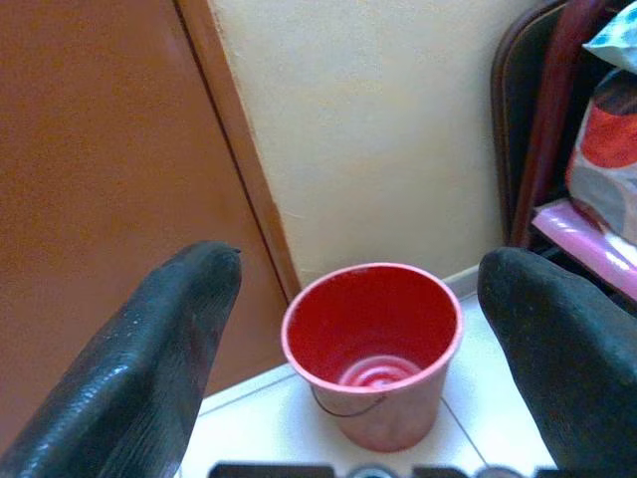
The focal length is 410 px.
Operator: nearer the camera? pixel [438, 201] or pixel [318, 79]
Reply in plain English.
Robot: Between pixel [318, 79] and pixel [438, 201], the nearer to the camera turns out to be pixel [318, 79].
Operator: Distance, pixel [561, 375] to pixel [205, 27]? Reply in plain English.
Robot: The direct distance between pixel [561, 375] and pixel [205, 27] works out to 593 mm.
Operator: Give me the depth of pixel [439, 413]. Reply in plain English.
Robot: The camera depth at pixel [439, 413] is 839 mm.
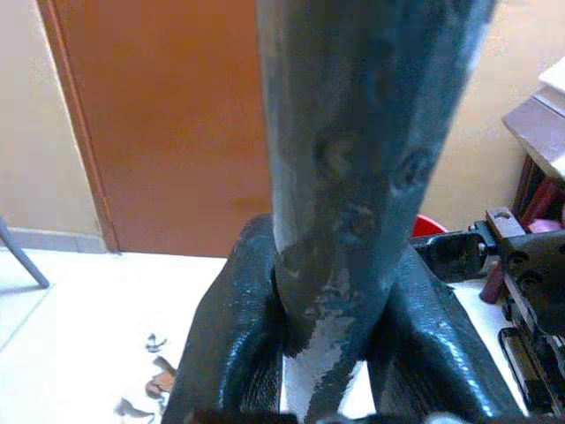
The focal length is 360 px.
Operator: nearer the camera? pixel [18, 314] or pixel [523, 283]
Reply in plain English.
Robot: Between pixel [523, 283] and pixel [18, 314], the nearer to the camera turns out to be pixel [523, 283].
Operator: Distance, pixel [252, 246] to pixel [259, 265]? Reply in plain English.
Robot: The direct distance between pixel [252, 246] and pixel [259, 265] works out to 5 mm.
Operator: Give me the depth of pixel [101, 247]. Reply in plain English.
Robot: The camera depth at pixel [101, 247] is 1209 mm.
